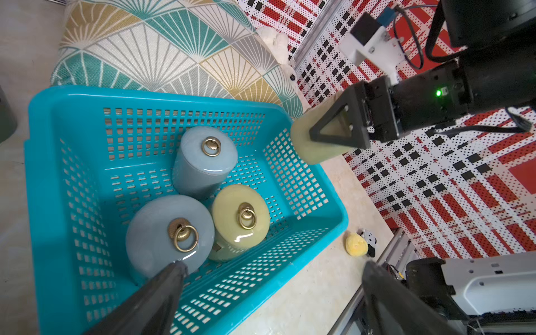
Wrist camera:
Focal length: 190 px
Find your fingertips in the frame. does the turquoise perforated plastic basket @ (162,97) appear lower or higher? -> higher
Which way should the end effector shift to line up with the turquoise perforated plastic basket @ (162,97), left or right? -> left
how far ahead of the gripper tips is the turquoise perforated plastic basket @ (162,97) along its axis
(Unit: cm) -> 19.2
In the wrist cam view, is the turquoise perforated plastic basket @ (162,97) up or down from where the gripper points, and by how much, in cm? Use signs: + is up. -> 5.2
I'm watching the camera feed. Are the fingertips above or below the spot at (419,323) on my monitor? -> above
